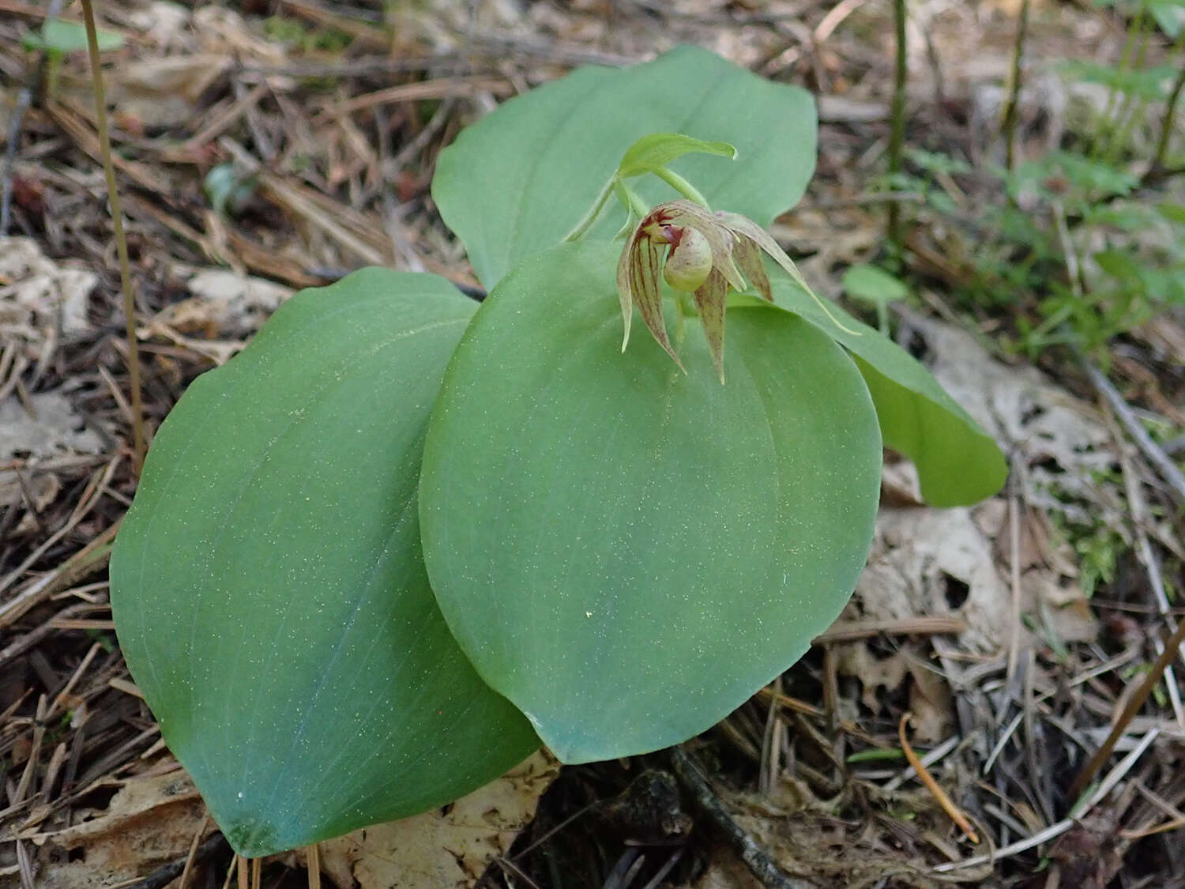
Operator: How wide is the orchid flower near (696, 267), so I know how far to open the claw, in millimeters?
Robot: Close to 33 millimeters.
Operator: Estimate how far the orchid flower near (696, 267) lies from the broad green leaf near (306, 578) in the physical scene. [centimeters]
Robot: Approximately 9.3 centimeters.
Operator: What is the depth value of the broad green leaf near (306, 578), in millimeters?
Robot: It's roughly 222 millimeters from the lens.
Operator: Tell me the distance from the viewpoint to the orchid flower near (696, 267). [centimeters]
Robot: 22.5 centimeters or so.
